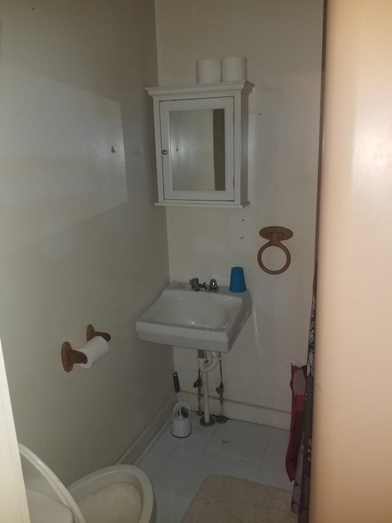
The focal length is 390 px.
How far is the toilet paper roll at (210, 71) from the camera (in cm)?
182.9
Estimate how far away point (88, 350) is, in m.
1.437
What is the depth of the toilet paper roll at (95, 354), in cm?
145.1
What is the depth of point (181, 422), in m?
2.219
